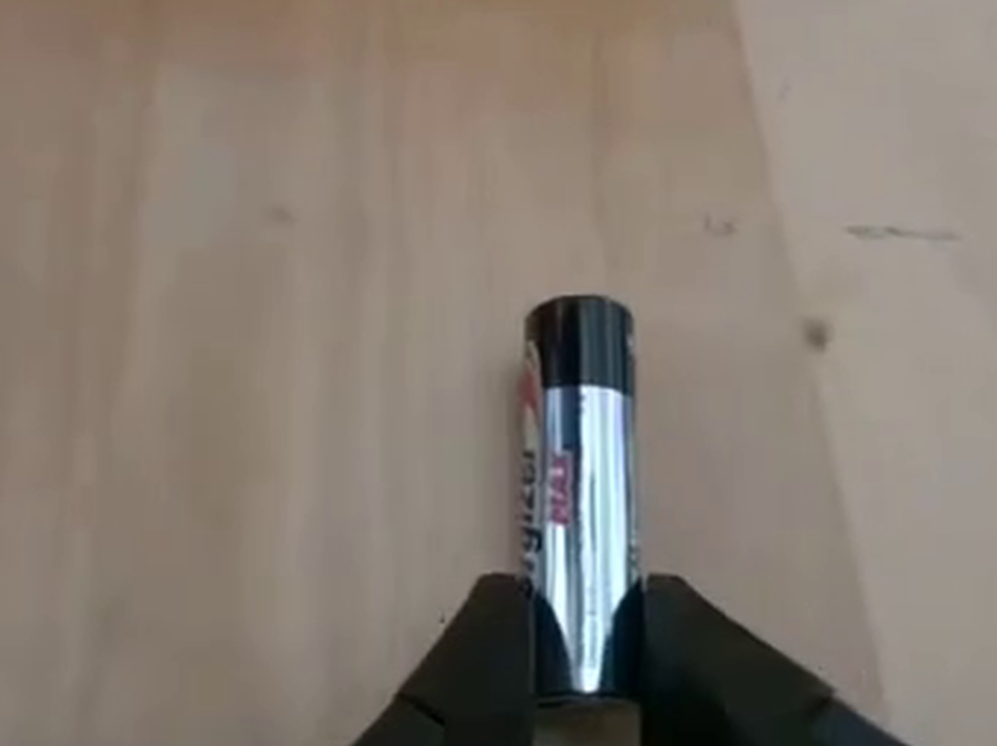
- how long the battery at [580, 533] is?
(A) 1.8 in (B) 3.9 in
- (A)
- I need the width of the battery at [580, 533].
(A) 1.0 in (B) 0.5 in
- (B)
